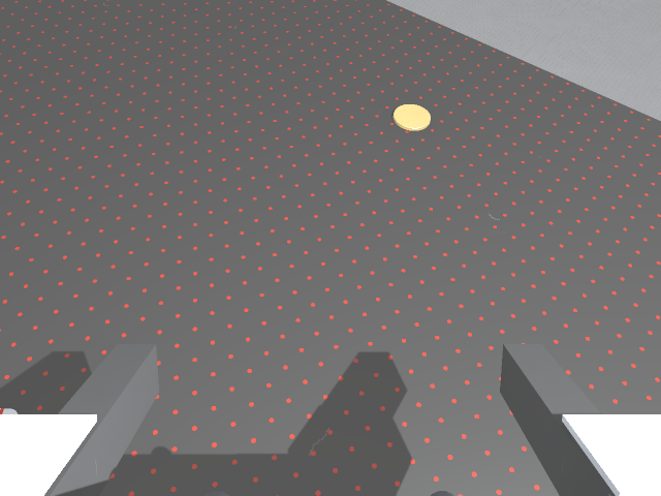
For a straight-on approach to the coin located at [411, 117], shift the end effector 1.7 inches to the right and 2.4 inches up.
According to the wrist camera, the point at [213, 23] sits relative to the claw's center line at 4.4 inches up.
With the gripper as reference, the point at [651, 258] sits to the right.
